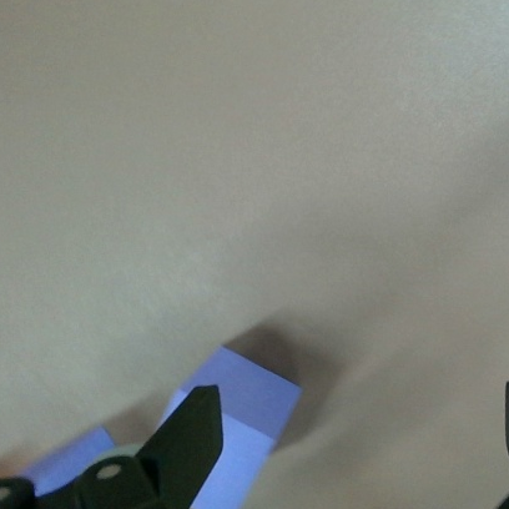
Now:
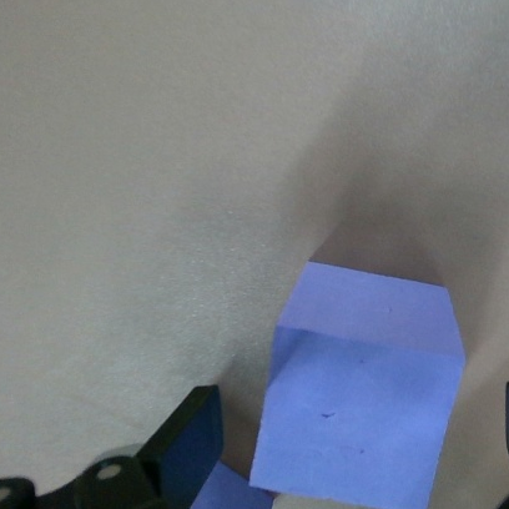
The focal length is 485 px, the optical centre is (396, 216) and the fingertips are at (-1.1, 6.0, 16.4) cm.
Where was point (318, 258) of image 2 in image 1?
[229, 347]
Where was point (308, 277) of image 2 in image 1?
[217, 357]
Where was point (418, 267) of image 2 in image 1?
[288, 370]
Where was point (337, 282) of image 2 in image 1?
[232, 367]
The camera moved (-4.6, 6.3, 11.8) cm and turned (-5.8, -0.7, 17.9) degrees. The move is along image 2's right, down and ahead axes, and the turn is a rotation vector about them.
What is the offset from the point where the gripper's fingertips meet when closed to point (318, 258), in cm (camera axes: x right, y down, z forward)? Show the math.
Same point in image 1: (229, 347)
Lens distortion: small
Corrected for the turn = (229, 347) rotated by (5.8, 0.7, -17.9) degrees = (279, 338)
Disparity in y = 338 - 258 = 80 px
Pixels from centre = 338 - 216 = 122 px
Depth = (focal length * move down - pixels from centre * move ahead) / disparity = (485 * 6.3 - 122 * 11.8) / 80 = (3055.5 - 1439.6) / 80 = 1615.9 / 80 = 20.2 cm
Right of the camera = (x - centre x) * depth / focal length = (318 - 396) * 20.2 / 485 = -3.2 cm
Down from the camera = (y - centre y) * depth / focal length = (258 - 216) * 20.2 / 485 = 1.7 cm
Offset = (right, down, depth) - fingertips = (-3.2, 1.7, 20.2) - (-1.1, 6.0, 16.4) = (-2.1, -4.3, 3.8) cm
Between the fingers? no
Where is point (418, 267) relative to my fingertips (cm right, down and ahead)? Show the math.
Same point in image 1: (288, 370)
Lens distortion: small
Corrected for the turn = (288, 370) rotated by (5.8, 0.7, -17.9) degrees = (341, 342)
Disparity in x = 341 - 418 = -77 px
Pixels from centre = 341 - 396 = -55 px
Depth = (focal length * move right - pixels from centre * move ahead) / disparity = (485 * (-4.6) - (-55) * 11.8) / (-77) = (-2231 - (-649)) / (-77) = -1582 / (-77) = 20.5 cm
Right of the camera = (x - centre x) * depth / focal length = (418 - 396) * 20.5 / 485 = 0.9 cm
Down from the camera = (y - centre y) * depth / focal length = (267 - 216) * 20.5 / 485 = 2.2 cm
Offset = (right, down, depth) - fingertips = (0.9, 2.2, 20.5) - (-1.1, 6.0, 16.4) = (2.0, -3.8, 4.1) cm
Between the fingers? no
